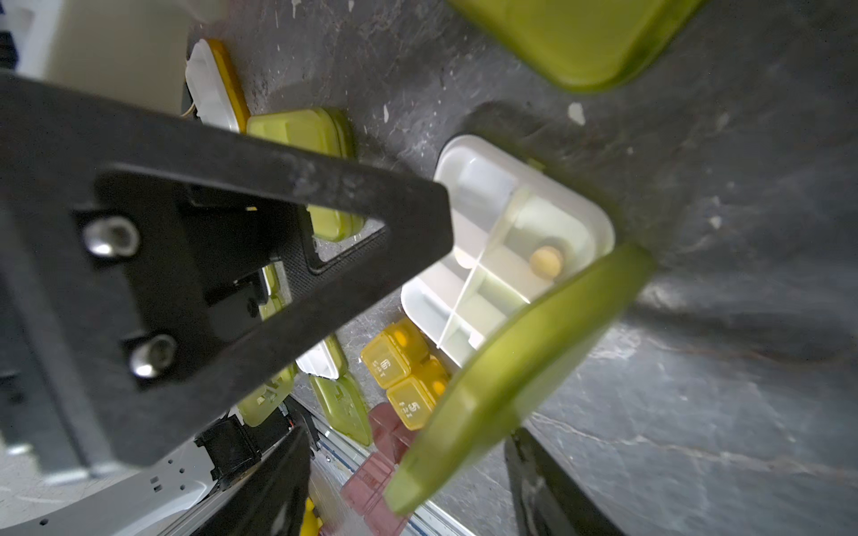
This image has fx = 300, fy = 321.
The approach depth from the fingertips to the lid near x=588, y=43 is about 1in.
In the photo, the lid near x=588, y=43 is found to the right of the gripper.
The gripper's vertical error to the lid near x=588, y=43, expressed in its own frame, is 4in up.
